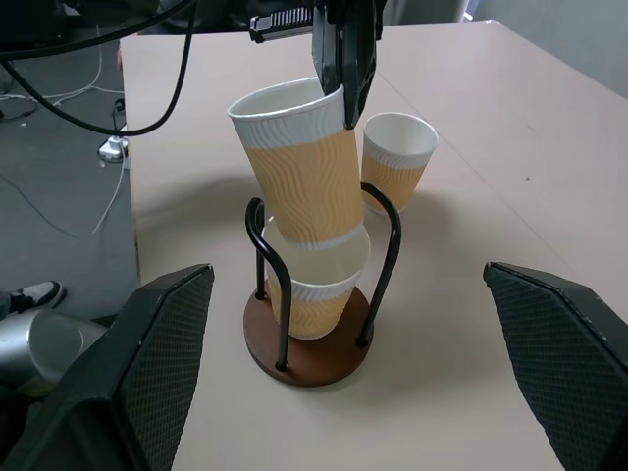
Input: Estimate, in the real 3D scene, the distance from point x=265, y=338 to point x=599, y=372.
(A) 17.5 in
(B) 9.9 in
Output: (B)
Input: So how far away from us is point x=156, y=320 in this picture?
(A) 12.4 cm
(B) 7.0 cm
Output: (B)
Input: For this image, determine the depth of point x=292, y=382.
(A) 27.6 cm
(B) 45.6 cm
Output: (A)
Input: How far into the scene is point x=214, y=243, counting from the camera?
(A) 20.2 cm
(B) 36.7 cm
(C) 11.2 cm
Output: (B)
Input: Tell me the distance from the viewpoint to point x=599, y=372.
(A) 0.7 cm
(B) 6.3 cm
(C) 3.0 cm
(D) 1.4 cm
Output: (B)
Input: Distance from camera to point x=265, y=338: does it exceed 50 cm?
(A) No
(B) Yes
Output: (A)
